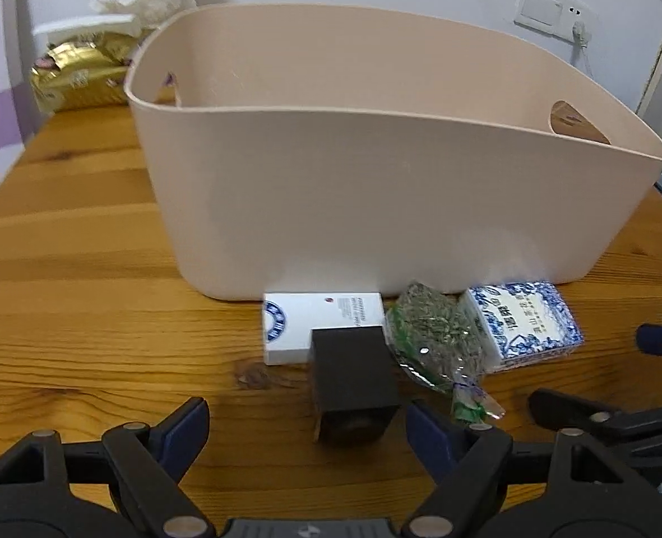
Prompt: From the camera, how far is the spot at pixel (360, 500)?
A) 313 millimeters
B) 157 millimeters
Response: B) 157 millimeters

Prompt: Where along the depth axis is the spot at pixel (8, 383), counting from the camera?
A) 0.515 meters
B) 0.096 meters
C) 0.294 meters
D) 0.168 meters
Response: D) 0.168 meters

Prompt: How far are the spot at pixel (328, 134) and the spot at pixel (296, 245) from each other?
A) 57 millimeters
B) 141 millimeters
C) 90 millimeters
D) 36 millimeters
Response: A) 57 millimeters

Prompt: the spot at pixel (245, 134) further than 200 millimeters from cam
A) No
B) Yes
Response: A) No

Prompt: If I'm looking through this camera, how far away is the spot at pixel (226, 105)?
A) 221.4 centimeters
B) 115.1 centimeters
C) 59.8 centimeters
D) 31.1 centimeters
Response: D) 31.1 centimeters

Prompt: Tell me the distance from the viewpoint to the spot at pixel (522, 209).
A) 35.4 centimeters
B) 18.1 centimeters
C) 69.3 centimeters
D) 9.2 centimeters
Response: B) 18.1 centimeters

